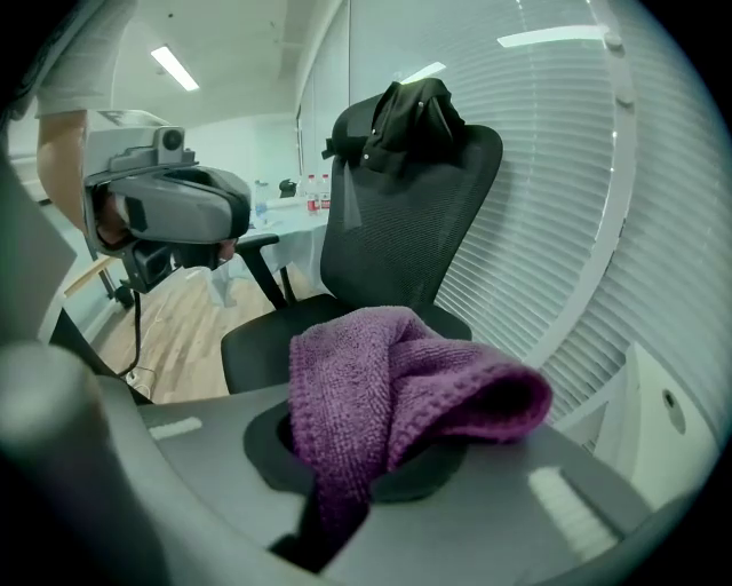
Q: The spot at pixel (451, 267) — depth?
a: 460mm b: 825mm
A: a
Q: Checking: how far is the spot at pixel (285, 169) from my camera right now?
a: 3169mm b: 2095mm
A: a
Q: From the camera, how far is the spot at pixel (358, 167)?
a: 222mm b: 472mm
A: b
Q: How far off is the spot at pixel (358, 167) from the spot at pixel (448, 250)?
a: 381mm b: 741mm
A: a
